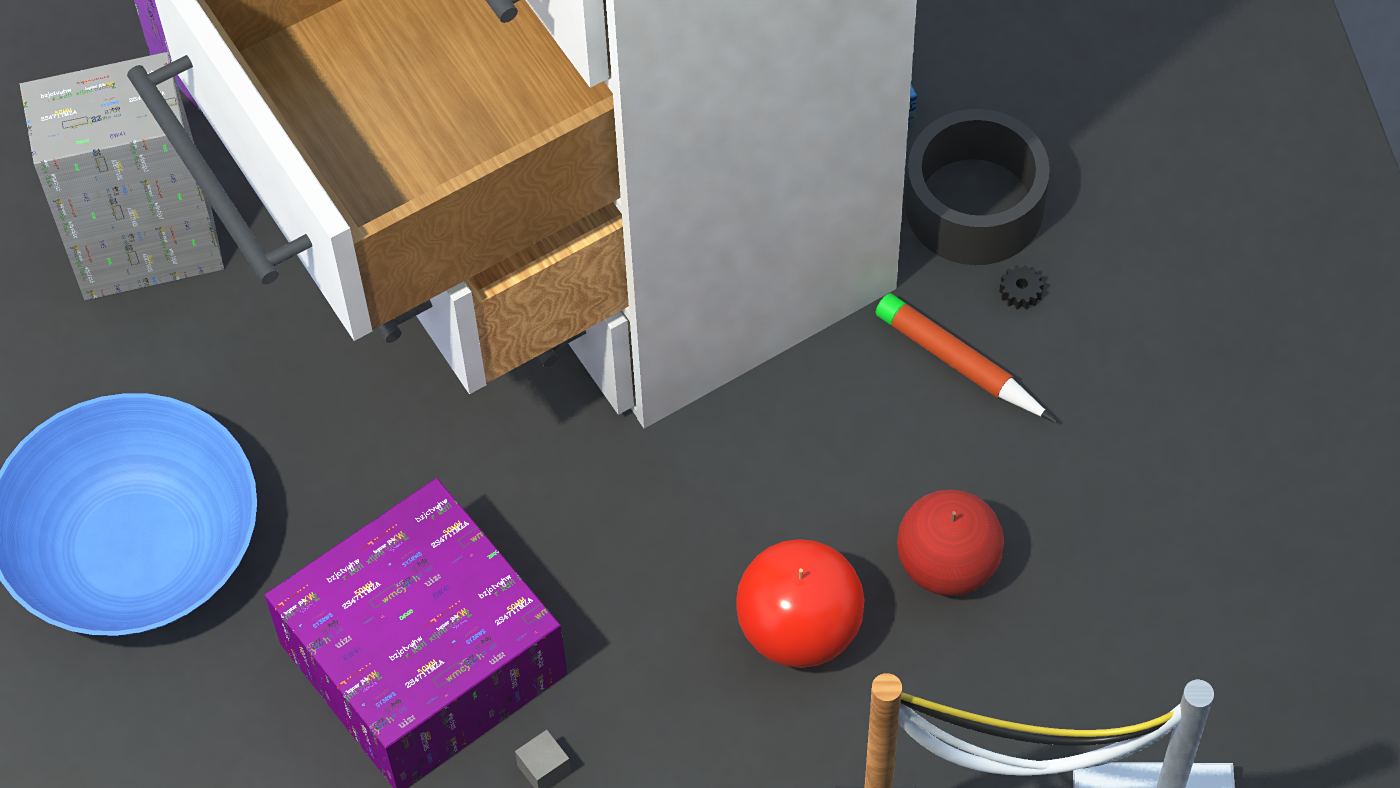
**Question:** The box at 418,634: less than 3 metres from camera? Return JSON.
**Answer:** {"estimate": true}

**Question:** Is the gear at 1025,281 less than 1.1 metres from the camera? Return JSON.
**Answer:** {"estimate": false}

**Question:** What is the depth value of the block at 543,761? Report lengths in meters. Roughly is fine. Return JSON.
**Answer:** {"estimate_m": 1.9}

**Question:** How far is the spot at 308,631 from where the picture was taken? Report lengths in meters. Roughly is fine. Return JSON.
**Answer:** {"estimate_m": 1.9}

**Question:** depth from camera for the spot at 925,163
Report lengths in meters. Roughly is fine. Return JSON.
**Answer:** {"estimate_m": 2.1}

